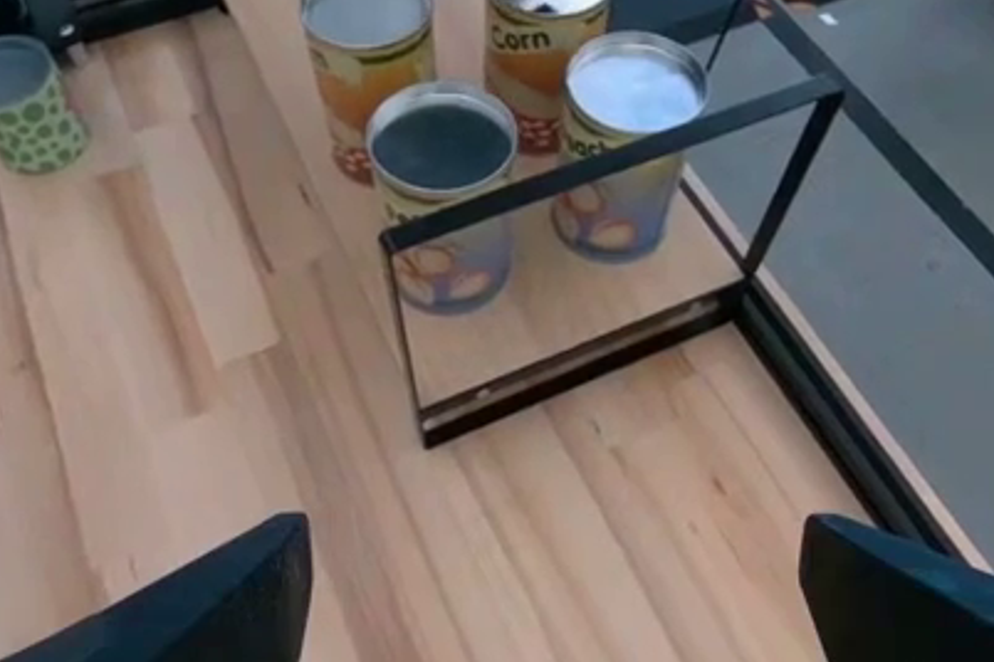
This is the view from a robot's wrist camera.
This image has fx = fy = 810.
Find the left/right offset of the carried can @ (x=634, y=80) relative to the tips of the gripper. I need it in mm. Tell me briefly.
It's 58 mm right.
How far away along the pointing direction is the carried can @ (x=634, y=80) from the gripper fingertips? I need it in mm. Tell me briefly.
Estimated 318 mm.
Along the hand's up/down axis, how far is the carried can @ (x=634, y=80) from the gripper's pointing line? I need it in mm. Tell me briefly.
Go 67 mm up.
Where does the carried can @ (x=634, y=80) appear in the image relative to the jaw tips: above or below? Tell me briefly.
The carried can @ (x=634, y=80) appears above the jaw tips in the image.
